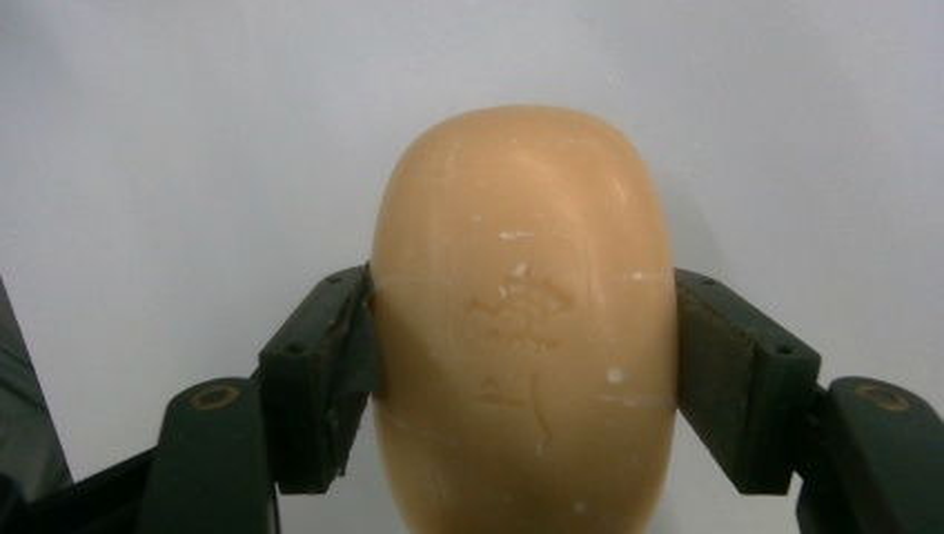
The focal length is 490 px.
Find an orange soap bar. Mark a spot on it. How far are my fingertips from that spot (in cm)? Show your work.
Where the fingertips would meet: at (509, 294), depth: about 11.2 cm
Orange soap bar: at (522, 256), depth: about 7.0 cm
Forward = object depth - fingertip depth = 7.0 - 11.2 = -4.2 cm
Right of the fingertips: about -0.2 cm
Down from the fingertips: about -0.8 cm
Total distance = sqrt(forward^2 + right^2 + down^2) = sqrt((-4.2)^2 + (-0.2)^2 + (-0.8)^2) = 4.3 cm
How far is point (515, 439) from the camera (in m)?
0.071
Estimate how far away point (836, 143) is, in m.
0.145
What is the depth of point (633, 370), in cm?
7.2
